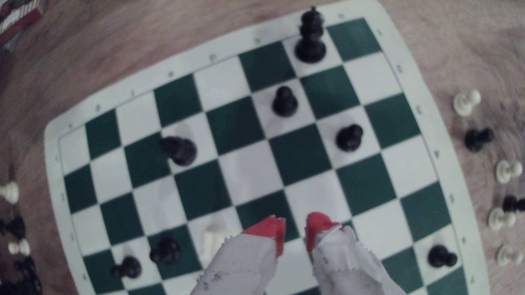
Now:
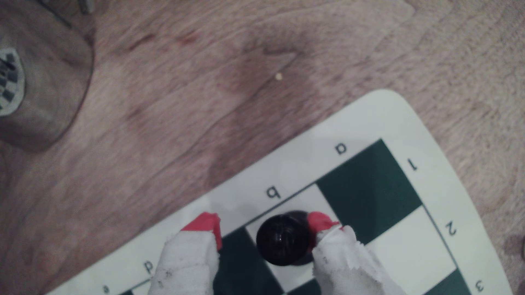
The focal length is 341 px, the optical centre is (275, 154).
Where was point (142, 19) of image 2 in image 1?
out of view
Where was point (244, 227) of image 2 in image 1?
[281, 41]
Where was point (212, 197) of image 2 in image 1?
[265, 24]
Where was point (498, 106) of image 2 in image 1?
[439, 23]
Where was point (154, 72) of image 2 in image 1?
out of view
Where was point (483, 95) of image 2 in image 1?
[430, 16]
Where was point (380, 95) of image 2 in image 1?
out of view
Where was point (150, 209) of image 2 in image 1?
[223, 27]
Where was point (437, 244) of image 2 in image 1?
[391, 75]
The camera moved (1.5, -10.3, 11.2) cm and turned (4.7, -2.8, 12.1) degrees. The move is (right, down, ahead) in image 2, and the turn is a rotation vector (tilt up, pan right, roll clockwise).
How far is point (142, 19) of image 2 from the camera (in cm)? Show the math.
In image 1: out of view, so can't triangulate
Depth ≈ 19.8 cm
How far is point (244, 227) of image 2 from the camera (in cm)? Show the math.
In image 1: (281, 41)
Lens distortion: too large to triangulate
Depth ≈ 15.2 cm
